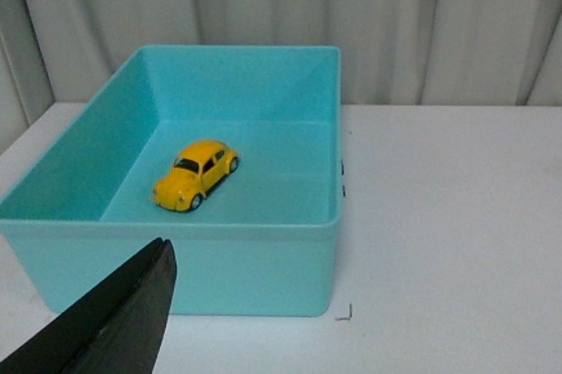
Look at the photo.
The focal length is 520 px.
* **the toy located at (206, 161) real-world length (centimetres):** 9
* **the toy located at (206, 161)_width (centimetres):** 5
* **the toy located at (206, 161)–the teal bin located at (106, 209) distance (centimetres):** 11
